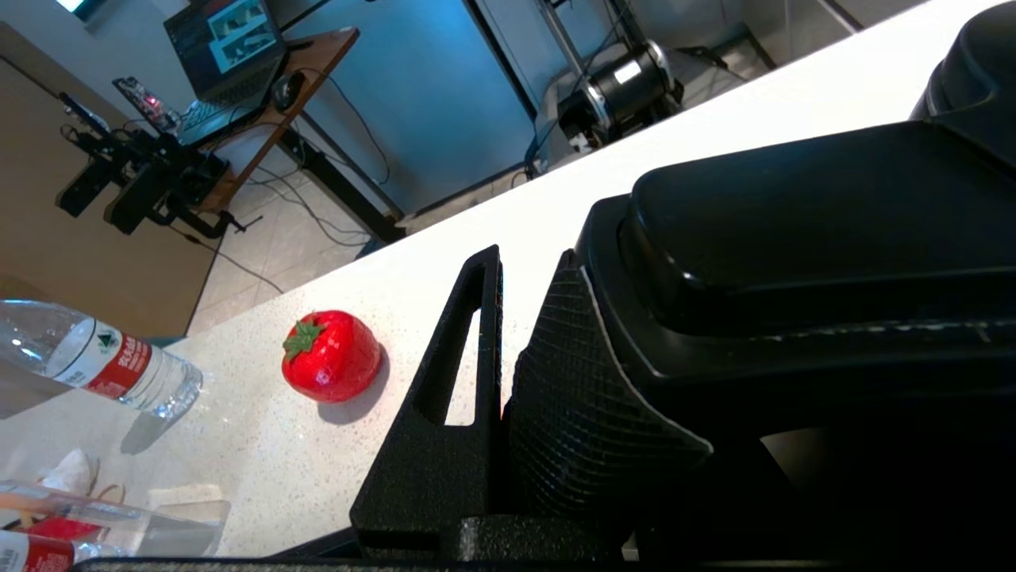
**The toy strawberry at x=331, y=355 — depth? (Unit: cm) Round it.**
40 cm

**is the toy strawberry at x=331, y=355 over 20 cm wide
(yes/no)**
No

